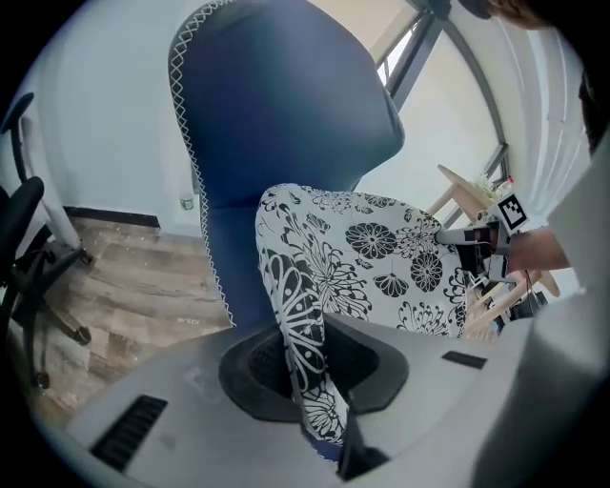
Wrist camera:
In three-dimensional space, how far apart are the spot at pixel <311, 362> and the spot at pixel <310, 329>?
Approx. 2 cm
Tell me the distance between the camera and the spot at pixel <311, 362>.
Approx. 7 cm
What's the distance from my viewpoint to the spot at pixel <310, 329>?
Approx. 8 cm
